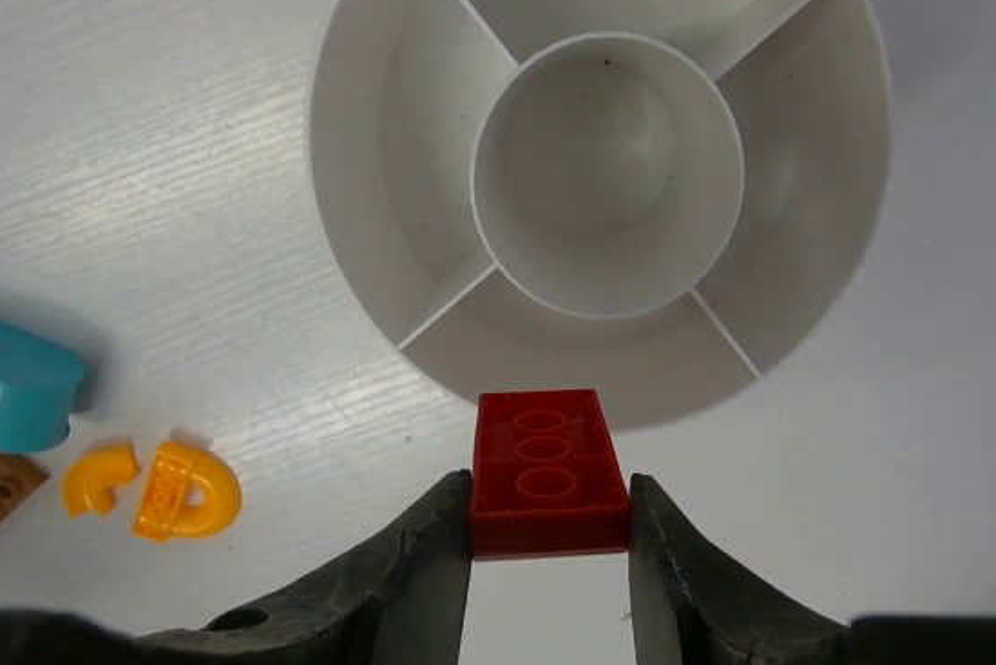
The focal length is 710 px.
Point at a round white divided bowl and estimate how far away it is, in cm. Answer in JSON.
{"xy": [627, 212], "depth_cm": 25.3}
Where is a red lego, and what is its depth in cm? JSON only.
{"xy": [551, 497], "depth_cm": 14.1}
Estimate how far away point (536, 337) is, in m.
0.253
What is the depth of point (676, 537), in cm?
10.5
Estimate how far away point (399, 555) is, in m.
0.098
